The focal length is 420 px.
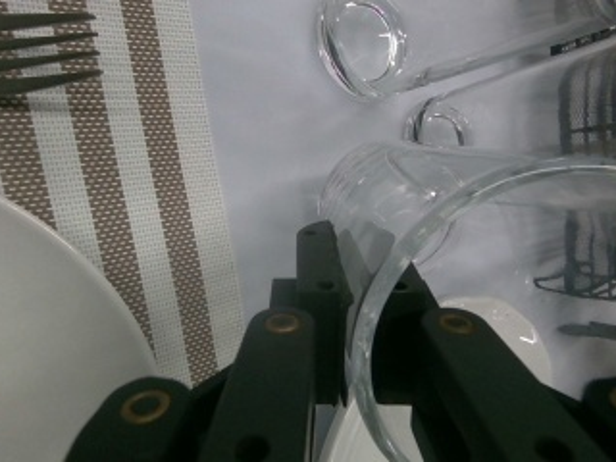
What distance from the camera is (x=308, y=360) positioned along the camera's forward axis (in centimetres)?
6.3

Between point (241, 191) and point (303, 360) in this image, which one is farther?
point (241, 191)

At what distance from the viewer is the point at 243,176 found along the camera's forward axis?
0.577 feet

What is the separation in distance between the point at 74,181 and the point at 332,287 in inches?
4.07

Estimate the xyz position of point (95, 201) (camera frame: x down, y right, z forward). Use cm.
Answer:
(-1.0, -7.3, 14.3)

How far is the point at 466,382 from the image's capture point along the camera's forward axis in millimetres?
58

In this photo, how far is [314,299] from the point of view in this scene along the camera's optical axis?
8.1cm

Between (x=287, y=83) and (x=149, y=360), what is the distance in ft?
0.421

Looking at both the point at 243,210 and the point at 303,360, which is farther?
the point at 243,210

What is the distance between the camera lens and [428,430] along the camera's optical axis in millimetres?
71

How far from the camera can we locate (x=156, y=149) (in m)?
0.154

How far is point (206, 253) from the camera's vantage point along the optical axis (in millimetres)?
167

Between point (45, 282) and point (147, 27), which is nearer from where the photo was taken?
point (45, 282)

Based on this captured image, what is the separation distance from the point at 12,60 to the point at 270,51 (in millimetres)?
97

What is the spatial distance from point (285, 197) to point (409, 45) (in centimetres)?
11.0

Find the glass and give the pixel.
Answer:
(511, 289)

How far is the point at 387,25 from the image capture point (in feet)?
0.705

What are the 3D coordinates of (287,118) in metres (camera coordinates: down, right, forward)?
(-0.051, -0.009, 0.188)
